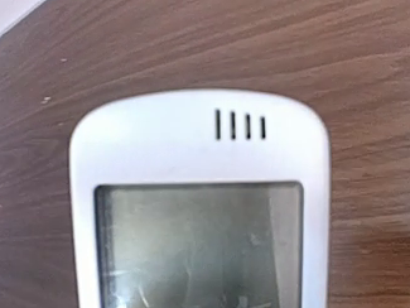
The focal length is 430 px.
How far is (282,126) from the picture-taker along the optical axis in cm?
6.7

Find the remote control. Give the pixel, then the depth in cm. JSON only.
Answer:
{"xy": [198, 292], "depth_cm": 6.8}

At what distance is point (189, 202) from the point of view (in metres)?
0.068

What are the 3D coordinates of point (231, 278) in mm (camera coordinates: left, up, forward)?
(-4, -20, 68)

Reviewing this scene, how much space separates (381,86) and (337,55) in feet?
0.118

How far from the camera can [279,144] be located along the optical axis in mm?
67

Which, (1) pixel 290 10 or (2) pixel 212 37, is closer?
(1) pixel 290 10

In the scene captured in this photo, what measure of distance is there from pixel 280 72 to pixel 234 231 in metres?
0.213

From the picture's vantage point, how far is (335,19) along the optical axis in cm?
25.0

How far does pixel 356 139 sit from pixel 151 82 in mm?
182

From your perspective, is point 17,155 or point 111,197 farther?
point 17,155

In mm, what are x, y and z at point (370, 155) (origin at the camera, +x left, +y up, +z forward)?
(-87, 0, 215)

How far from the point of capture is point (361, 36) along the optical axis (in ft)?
0.776

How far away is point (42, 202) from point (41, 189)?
0.049 ft

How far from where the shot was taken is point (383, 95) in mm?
219

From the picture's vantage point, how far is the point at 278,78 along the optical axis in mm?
267

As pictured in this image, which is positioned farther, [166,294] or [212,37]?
[212,37]

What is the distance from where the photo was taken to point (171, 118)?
2.70 inches
